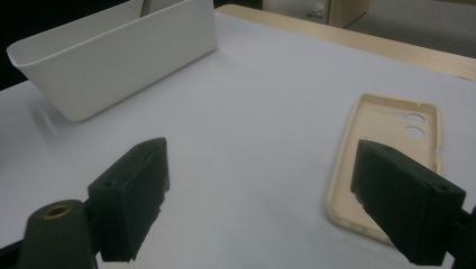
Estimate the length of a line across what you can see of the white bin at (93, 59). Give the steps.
True span ~ 25.5 cm
Edge pixels: (36, 85), (213, 21)
Span in pixels = sqrt((213 - 36)**2 + (85 - 21)**2) = 188 px
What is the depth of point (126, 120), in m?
0.323
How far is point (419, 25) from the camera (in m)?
1.749
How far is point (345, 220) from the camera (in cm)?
19.1
